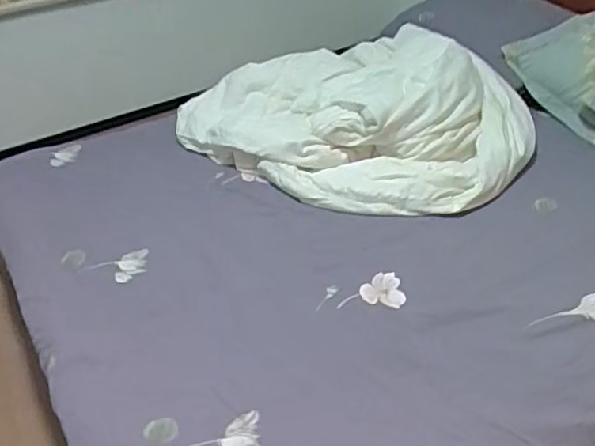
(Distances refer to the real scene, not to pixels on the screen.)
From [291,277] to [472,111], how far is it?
755mm

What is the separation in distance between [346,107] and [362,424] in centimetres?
90.8

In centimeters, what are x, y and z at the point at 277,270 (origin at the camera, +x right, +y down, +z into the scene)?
(-5.1, 12.1, 149.5)

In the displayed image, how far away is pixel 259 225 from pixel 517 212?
28.28 inches

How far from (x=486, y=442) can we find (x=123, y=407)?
700 mm

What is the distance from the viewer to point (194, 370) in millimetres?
1254

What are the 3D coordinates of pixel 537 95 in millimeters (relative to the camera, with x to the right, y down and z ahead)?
(786, -418, 1937)

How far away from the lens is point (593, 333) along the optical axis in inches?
50.48

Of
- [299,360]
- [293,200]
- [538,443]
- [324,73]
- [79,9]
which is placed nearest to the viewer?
[538,443]

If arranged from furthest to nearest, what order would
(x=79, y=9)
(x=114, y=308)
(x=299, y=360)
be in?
(x=79, y=9), (x=114, y=308), (x=299, y=360)

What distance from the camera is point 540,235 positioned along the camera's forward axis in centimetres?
160.2

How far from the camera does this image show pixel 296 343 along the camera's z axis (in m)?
1.287

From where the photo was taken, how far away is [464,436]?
1.104 metres

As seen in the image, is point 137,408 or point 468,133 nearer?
point 137,408

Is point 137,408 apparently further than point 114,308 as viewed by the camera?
No

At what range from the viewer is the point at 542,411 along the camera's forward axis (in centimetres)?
114.9

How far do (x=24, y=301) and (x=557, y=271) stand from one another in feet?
4.264

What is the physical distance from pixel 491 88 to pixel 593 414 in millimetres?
1037

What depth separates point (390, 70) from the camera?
1.775 m

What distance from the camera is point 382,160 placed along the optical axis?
1678 millimetres

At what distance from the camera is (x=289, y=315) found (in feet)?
4.445

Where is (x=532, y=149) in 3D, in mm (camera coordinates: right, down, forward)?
(706, -222, 1776)

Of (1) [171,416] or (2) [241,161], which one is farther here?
(2) [241,161]
